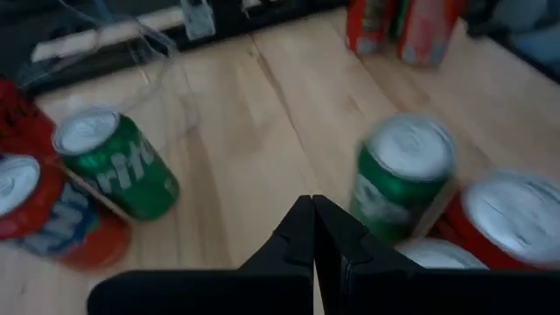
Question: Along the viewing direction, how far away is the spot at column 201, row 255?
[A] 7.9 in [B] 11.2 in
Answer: B

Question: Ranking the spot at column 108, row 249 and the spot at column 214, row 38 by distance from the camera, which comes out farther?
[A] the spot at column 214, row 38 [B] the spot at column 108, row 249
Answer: A

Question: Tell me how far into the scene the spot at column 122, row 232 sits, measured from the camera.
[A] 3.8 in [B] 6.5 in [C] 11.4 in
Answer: C

